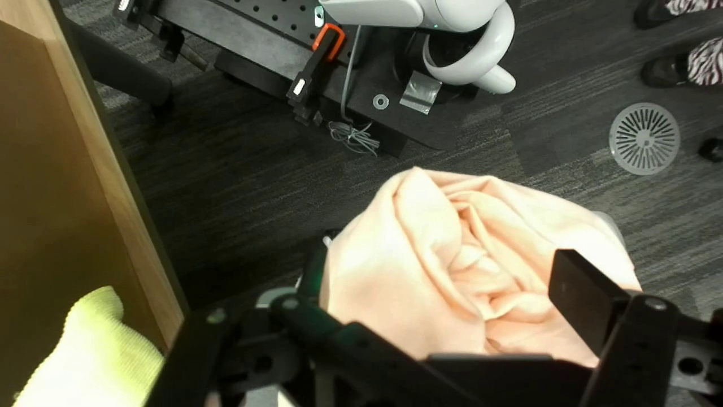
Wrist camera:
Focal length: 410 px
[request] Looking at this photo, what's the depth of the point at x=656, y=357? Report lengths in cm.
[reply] 8.7 centimetres
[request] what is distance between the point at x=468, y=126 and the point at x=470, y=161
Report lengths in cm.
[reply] 11.2 centimetres
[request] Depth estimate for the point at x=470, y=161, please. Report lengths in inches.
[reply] 53.3 inches
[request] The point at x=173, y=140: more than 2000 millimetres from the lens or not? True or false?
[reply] false
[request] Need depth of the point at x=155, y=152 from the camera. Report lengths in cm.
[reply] 131.4 centimetres
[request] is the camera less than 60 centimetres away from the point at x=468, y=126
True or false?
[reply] false
